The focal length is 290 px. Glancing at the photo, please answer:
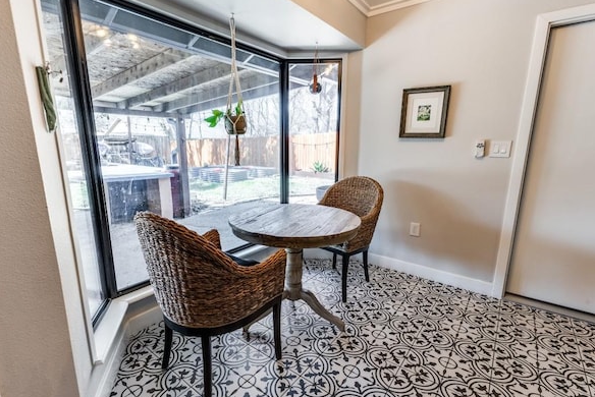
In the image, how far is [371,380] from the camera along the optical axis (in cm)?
147

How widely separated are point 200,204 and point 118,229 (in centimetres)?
70

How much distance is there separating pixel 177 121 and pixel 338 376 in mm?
1942

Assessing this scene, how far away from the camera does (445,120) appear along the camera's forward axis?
2.32 metres

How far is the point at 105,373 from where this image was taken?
53.3 inches

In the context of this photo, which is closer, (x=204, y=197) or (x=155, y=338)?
(x=155, y=338)

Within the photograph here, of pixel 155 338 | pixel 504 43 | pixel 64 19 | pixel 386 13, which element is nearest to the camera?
pixel 64 19

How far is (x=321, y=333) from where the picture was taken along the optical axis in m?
1.83

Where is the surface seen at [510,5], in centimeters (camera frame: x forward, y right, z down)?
(200, 142, -128)

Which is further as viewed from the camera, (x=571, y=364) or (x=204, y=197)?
(x=204, y=197)

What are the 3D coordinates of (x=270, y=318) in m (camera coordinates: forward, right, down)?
(1.99, -0.19, 0.83)

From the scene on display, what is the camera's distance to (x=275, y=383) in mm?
1438

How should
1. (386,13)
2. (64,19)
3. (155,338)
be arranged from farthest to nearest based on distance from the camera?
(386,13)
(155,338)
(64,19)

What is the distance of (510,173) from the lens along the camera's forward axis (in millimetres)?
2122

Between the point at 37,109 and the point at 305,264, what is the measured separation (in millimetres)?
2380

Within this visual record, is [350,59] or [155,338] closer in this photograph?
[155,338]

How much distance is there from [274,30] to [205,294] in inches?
77.2

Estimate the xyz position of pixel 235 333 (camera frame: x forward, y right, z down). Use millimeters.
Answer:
(1821, -394, 860)

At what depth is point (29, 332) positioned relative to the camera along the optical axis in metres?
0.91

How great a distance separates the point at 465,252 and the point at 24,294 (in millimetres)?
2696

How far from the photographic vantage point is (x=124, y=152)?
1785 mm

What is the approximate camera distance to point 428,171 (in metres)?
2.47

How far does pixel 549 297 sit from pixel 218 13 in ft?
10.2
